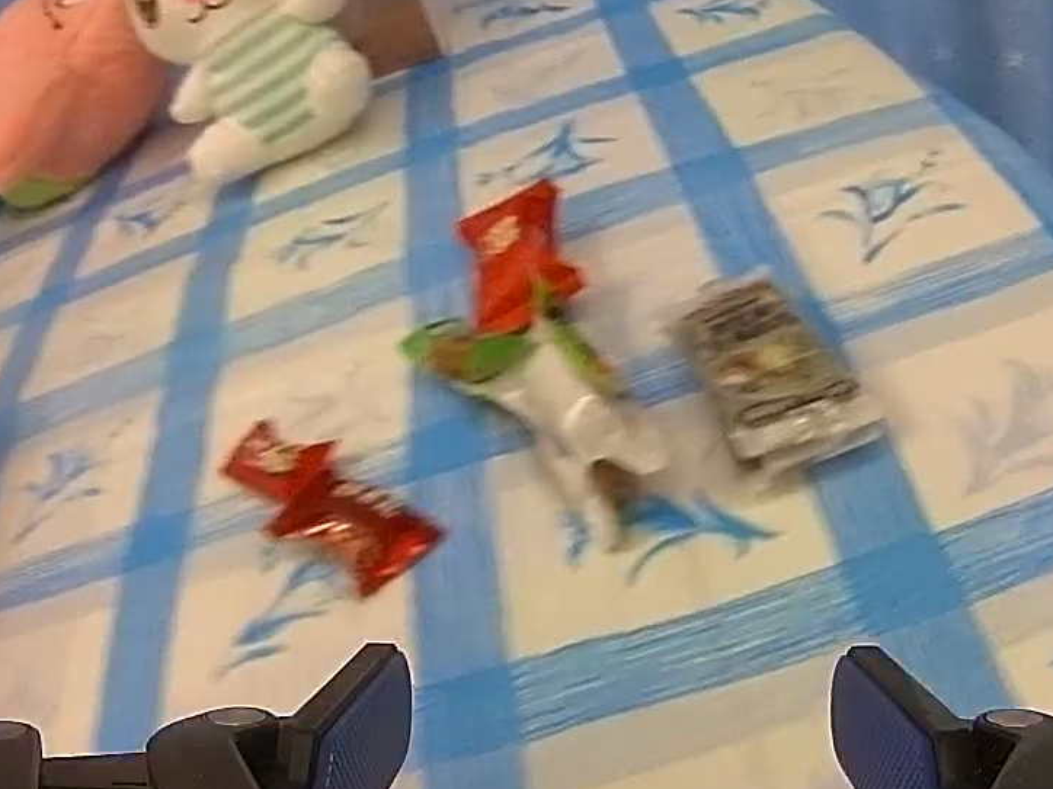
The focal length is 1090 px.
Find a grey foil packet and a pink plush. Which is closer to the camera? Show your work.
Grey foil packet: pixel (773, 381), depth ≈ 32.1 cm
Pink plush: pixel (57, 73), depth ≈ 60.4 cm
Depths: 32.1 < 60.4
Closer: grey foil packet
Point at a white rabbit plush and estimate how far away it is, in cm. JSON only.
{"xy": [237, 26], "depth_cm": 53.3}
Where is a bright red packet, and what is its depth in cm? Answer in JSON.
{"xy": [521, 255], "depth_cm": 40.5}
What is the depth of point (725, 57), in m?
0.528
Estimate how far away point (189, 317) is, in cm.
48.7
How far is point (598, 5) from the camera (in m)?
0.636
